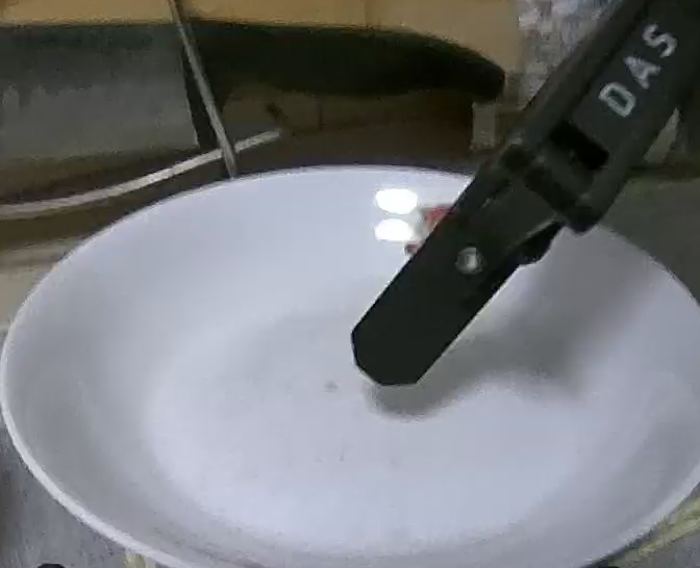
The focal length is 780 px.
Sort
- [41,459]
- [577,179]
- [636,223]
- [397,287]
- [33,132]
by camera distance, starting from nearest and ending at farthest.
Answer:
[577,179]
[41,459]
[397,287]
[33,132]
[636,223]

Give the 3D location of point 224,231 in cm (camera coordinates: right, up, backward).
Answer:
(-4.0, 1.7, -24.5)

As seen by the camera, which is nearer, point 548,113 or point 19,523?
point 548,113

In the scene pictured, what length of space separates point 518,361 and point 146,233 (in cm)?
11.6

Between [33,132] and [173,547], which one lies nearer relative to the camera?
[173,547]

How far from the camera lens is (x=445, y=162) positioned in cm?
36.4

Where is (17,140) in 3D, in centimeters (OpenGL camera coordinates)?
(-11.0, 5.0, -24.1)

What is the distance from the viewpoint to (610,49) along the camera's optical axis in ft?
0.41

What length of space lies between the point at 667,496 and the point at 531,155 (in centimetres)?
6.7

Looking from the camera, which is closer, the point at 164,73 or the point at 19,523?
the point at 19,523

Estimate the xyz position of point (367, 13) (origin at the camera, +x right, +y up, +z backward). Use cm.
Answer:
(0.7, 10.8, -29.4)

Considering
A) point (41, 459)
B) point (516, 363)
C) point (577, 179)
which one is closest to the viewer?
point (577, 179)

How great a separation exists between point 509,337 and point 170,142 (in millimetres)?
133

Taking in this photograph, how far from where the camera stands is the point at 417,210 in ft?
0.86

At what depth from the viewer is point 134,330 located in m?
0.21

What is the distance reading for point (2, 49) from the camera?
0.745 ft

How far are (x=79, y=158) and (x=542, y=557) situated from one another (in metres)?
0.20

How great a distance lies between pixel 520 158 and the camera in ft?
0.40

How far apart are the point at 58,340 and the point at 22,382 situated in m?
0.02

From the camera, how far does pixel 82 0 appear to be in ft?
0.81

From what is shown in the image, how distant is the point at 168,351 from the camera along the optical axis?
21.3 centimetres

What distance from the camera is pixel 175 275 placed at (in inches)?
9.01

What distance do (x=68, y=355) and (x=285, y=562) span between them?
3.13 inches
